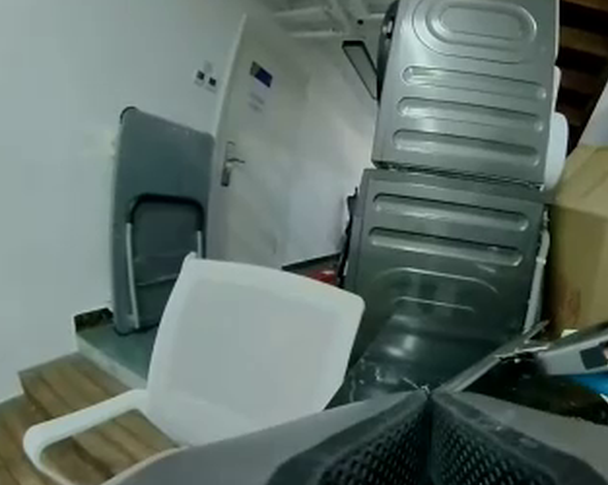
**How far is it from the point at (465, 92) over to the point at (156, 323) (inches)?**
Around 78.0 in, point to point.

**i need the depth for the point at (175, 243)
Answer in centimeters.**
Approximately 192.8 cm.

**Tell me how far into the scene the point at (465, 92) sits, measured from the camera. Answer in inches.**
Around 26.2 in.

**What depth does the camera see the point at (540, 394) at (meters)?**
Maybe 0.221 m.

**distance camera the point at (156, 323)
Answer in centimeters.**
Depth: 184.3 cm.

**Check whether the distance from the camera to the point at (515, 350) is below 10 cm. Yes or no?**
No.

